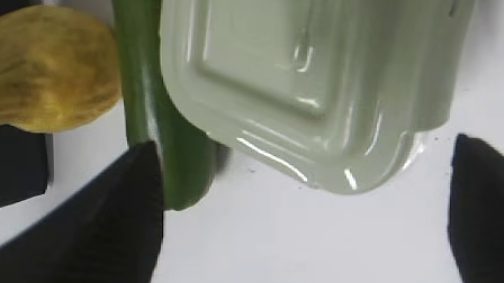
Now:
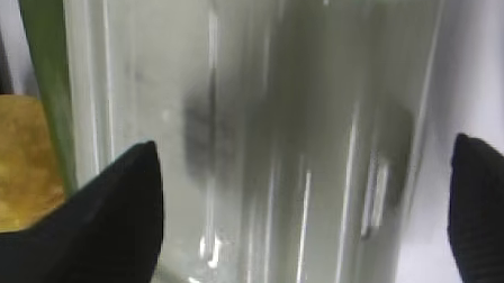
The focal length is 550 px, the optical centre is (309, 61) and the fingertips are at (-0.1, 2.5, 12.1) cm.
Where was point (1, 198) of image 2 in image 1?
[50, 89]
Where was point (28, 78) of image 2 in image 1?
out of view
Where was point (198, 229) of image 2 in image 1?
[292, 39]
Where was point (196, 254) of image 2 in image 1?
[287, 62]
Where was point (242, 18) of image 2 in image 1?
out of view
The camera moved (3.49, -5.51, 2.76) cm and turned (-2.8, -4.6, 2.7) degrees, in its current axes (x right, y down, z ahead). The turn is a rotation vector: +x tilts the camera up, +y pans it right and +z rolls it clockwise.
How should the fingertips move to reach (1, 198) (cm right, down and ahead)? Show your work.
Match in image 1: (50, 89)
Lens distortion: small
Corrected for the turn = (50, 89) rotated by (2.8, 4.6, -2.7) degrees = (103, 72)
Parallax in y = 72 − 198 = -126 px
Pixels from centre = 72 − 61 = 11 px
Depth = (focal length × move down − pixels from centre × move ahead) / parallax = (550 × (-5.51) − 11 × 2.76) / (-126) = (-3030.5 − 30.36) / (-126) = -3060.86 / (-126) = 24.3 cm
Right of the camera ≈ -13.4 cm
Down from the camera ≈ 6.0 cm
From the fingertips = (right, down, depth) − fingertips = (-13.4, 6.0, 24.3) − (-0.1, 2.5, 12.1) = (-13.3, 3.5, 12.2) cm
Between the fingers? no
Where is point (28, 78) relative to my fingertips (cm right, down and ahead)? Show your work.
Match in image 1: out of view, so can't triangulate
Depth ≈ 31.6 cm
Right of the camera ≈ -16.0 cm
Down from the camera ≈ 0.9 cm
From the fingertips = (right, down, depth) − fingertips = (-16.0, 0.9, 31.6) − (-0.1, 2.5, 12.1) = (-15.9, -1.6, 19.5) cm
Between the fingers? no
